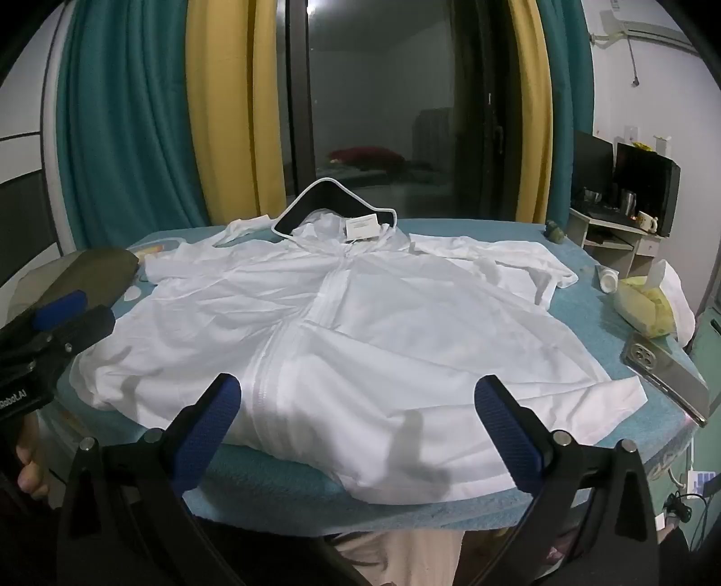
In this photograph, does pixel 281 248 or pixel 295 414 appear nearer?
pixel 295 414

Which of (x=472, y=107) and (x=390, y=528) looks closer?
(x=390, y=528)

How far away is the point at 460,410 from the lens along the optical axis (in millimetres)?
144

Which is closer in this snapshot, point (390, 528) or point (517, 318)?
point (390, 528)

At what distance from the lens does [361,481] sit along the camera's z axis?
0.416 feet

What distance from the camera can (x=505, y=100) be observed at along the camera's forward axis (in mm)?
800

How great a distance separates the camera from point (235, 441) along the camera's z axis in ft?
0.512

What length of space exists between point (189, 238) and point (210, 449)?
655 millimetres

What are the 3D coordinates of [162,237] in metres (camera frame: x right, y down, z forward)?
(-0.533, -0.168, 0.609)

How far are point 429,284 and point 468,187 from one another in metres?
1.068

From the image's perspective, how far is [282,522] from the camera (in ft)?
0.387

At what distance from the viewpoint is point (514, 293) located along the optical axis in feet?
0.957

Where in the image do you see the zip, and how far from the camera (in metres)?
(288, 342), 0.179 metres

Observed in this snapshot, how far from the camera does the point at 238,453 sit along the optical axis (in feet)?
0.511

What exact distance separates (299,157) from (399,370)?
0.776 meters

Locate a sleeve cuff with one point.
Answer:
[559,280]

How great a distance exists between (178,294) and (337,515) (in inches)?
14.23

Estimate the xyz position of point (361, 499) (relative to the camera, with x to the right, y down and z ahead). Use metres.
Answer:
(0.003, 0.112, 0.125)

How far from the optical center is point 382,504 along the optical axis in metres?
0.128
